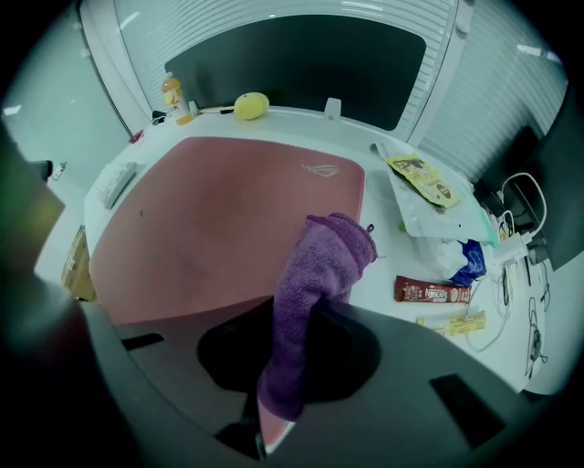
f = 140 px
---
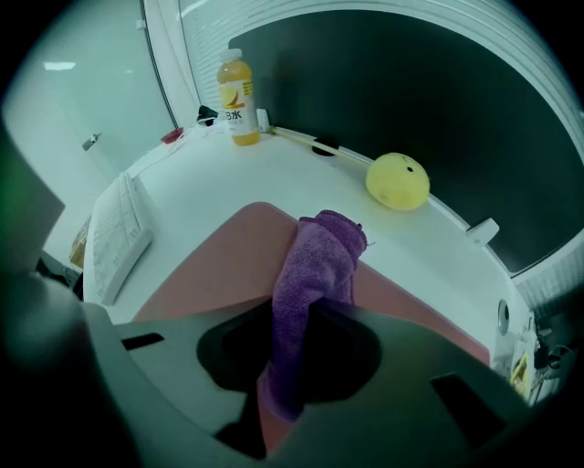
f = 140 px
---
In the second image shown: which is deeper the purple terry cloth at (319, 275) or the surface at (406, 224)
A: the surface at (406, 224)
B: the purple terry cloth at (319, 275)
A
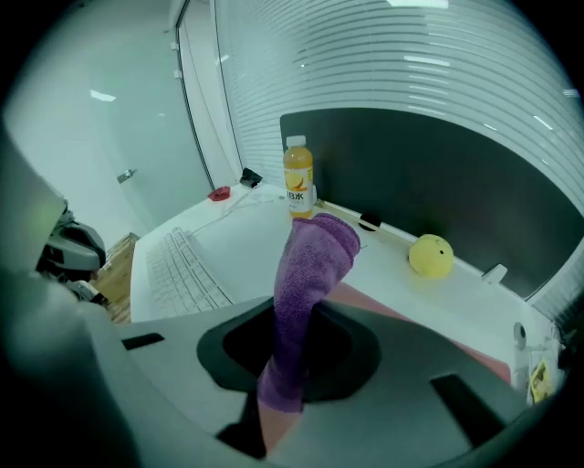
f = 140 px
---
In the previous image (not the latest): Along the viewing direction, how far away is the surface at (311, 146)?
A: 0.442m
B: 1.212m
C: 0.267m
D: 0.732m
C
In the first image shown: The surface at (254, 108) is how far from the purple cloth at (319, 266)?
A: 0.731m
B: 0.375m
B
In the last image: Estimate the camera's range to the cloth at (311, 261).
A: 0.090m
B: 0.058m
A
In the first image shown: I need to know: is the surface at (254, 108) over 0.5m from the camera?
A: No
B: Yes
A
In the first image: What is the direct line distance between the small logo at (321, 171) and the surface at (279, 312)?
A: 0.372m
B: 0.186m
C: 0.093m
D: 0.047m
B
